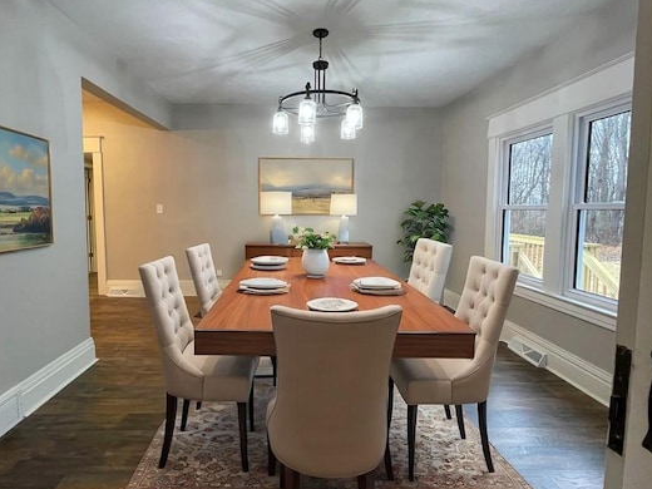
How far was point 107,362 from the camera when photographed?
2893 millimetres

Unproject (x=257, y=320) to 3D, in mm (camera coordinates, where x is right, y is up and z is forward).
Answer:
(-284, -307, 1536)

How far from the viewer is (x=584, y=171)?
2.86 metres

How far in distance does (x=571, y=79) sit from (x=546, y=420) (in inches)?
90.3

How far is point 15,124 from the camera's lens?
6.54 feet

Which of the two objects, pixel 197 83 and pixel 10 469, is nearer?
pixel 10 469

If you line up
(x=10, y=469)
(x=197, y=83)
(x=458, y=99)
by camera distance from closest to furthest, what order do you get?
(x=10, y=469) → (x=197, y=83) → (x=458, y=99)

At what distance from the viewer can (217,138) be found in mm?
4784

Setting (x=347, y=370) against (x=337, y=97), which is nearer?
(x=347, y=370)

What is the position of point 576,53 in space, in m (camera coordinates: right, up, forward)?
(1.75, 1.35, 2.73)

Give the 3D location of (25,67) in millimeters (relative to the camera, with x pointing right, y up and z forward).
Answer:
(-1774, 1047, 2047)

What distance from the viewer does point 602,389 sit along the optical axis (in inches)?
102

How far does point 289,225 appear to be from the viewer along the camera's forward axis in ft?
16.4

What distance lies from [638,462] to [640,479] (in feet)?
0.07

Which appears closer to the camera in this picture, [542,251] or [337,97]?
[542,251]

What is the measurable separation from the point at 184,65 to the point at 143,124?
1557mm

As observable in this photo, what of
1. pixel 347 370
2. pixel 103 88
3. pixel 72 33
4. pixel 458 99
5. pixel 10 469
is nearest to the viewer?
pixel 347 370

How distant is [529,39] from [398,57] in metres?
0.98

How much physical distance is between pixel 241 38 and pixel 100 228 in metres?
3.41

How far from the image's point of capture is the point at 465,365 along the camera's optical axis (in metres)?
1.86

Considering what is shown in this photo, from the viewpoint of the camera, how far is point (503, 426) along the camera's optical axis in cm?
229

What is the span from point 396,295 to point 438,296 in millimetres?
639

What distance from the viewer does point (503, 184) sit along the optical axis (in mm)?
3850
